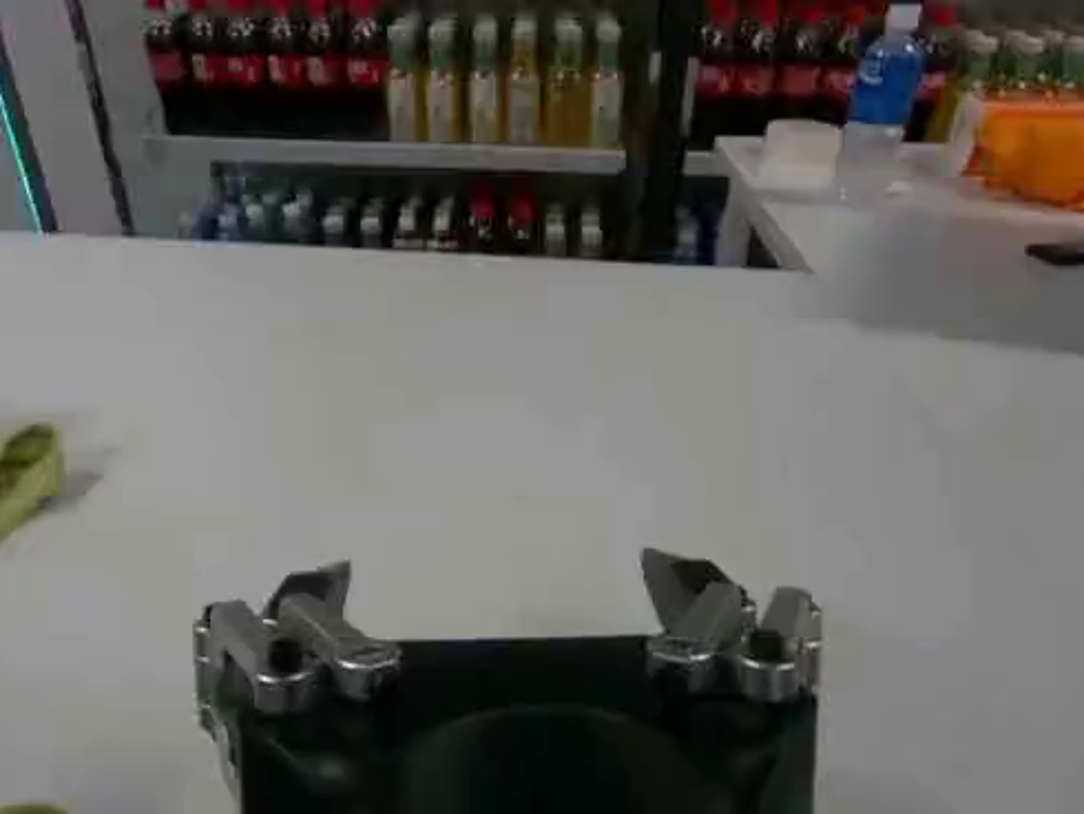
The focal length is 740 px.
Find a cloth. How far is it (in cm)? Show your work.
Pixel: (1062, 162)
Edges: (1066, 205), (1070, 119)
Size in the image = sqrt((1070 - 1066)**2 + (205 - 119)**2) = 86 px
Real size ~ 10.3 cm
Distance from the camera = focal length * real size / size in the image = 740 * 10.3 / 86 = 88.6 cm
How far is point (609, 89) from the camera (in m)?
1.256
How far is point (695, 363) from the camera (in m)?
0.521
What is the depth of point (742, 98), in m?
1.256
